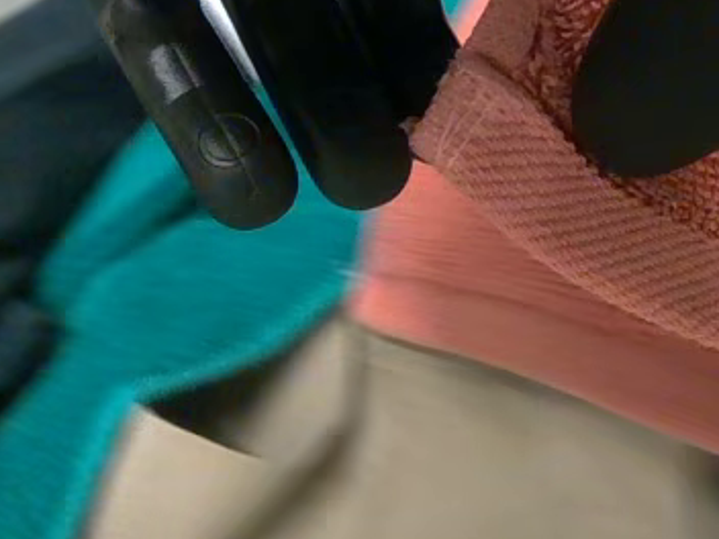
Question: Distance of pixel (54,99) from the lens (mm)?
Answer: 277 mm

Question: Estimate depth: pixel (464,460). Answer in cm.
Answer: 20.4 cm

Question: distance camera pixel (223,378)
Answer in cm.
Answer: 21.8 cm

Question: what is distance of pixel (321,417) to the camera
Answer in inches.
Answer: 8.6 in

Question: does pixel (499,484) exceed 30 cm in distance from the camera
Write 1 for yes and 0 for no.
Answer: 0

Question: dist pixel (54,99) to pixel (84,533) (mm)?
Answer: 148 mm

